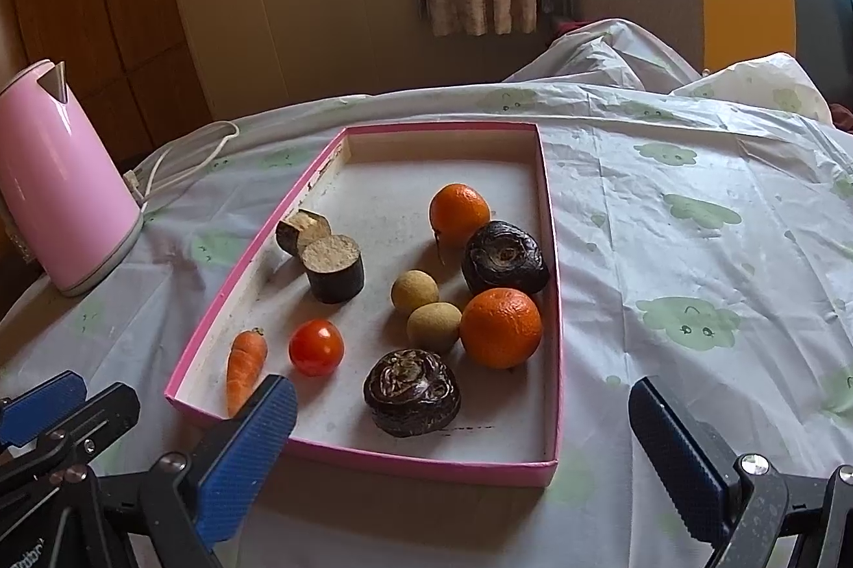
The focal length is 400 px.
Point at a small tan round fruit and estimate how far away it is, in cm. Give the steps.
Location: (413, 289)
Opposite edges: (391, 300), (434, 280)
Span in pixels = √((434 − 391)² + (300 − 280)²) = 47 px
Actual span ≈ 2.6 cm
Depth = focal length × actual span ÷ span in pixels = 400 × 2.6 ÷ 47 = 22.1 cm
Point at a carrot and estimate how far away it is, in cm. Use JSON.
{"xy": [247, 356], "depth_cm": 18.5}
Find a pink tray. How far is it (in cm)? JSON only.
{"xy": [373, 181], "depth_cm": 33.7}
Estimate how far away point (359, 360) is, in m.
0.20
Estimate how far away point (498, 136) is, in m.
0.35
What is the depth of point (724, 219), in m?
0.27
